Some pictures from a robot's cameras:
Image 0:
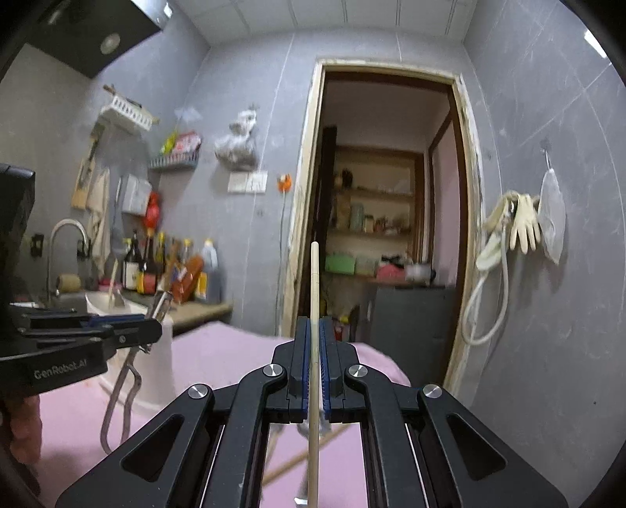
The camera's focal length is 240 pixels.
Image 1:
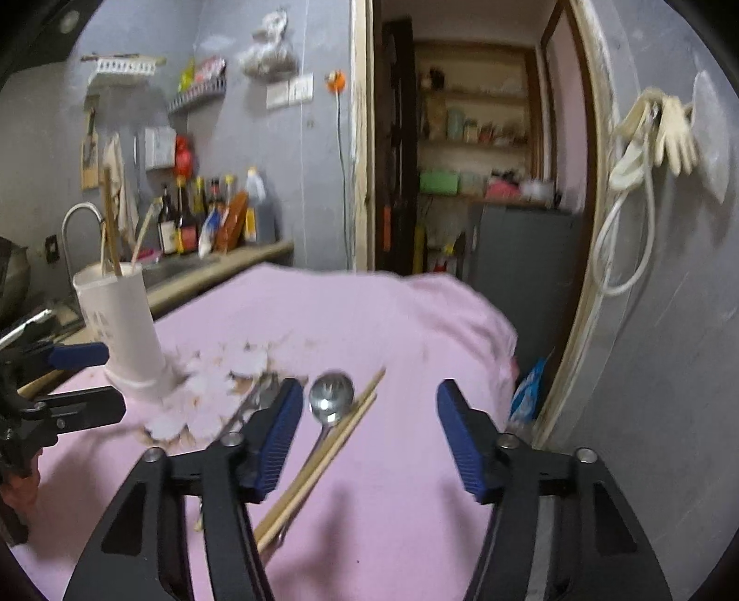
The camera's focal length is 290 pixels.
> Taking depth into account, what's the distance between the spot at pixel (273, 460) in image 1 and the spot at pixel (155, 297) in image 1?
About 0.58 meters.
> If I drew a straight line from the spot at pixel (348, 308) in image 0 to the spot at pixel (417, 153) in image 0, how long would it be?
About 1.62 meters.
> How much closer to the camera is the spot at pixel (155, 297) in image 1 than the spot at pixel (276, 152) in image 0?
0.44 meters.
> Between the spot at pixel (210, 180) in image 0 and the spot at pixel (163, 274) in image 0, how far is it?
About 0.46 meters.
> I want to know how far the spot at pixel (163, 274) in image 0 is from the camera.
About 0.88 meters.
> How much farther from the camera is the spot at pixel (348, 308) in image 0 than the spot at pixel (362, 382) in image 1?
1.88 meters.
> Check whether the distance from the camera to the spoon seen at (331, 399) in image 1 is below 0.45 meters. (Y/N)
Y.
